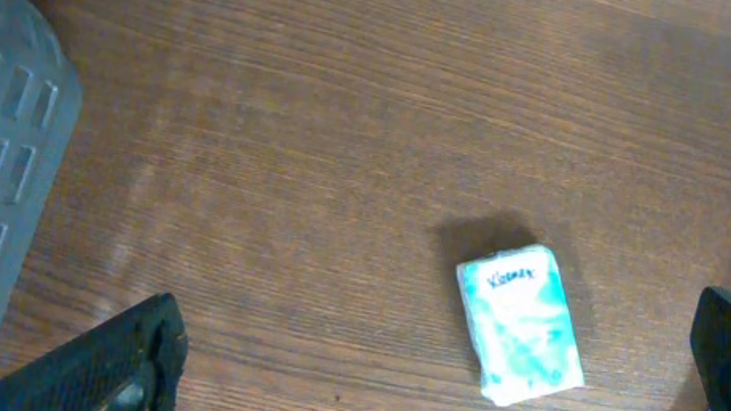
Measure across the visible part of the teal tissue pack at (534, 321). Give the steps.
Physical size ≈ 5.4 cm
Edges: (471, 335), (569, 314)
Apparent size = √((569 - 471)² + (335 - 314)²) = 100 px
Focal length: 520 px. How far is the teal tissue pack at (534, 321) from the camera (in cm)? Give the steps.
Depth = focal length · physical size / apparent size = 520 · 5.4 / 100 = 28.1 cm
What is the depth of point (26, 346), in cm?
26.9
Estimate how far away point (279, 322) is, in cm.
28.7
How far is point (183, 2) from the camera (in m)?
0.317
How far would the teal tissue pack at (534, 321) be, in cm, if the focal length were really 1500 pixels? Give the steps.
Depth = focal length · physical size / apparent size = 1500 · 5.4 / 100 = 81.0 cm
